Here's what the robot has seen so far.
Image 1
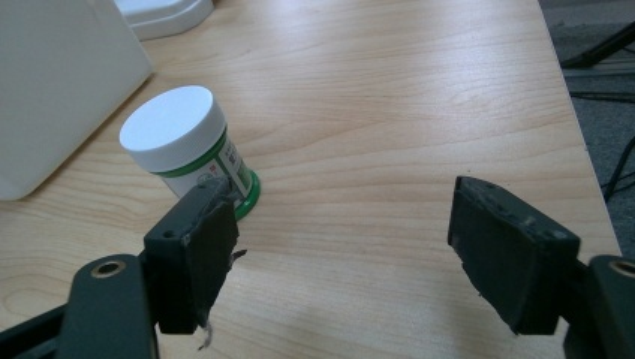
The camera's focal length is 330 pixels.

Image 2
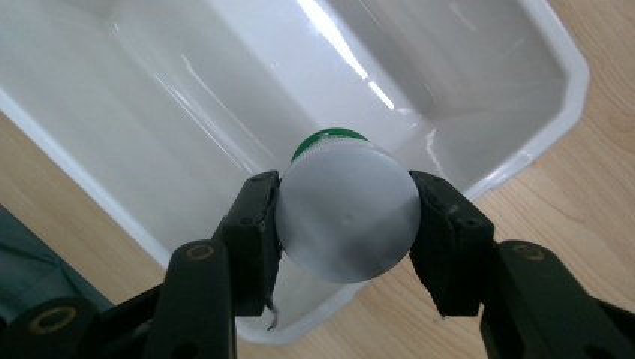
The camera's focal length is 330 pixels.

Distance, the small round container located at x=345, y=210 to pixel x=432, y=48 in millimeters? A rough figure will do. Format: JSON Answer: {"value_mm": 182}
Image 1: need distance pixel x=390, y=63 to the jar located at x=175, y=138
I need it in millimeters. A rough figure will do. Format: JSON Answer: {"value_mm": 150}
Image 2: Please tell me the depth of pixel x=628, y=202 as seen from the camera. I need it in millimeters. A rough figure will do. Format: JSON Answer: {"value_mm": 252}
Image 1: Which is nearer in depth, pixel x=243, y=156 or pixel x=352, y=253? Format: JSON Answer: {"value": "pixel x=352, y=253"}
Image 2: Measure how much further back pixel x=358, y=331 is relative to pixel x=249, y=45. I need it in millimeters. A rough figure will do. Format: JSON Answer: {"value_mm": 49}
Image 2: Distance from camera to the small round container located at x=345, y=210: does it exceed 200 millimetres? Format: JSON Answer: {"value": false}
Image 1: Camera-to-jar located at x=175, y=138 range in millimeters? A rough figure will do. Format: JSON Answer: {"value_mm": 116}
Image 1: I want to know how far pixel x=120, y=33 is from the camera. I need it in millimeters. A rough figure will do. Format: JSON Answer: {"value_mm": 250}
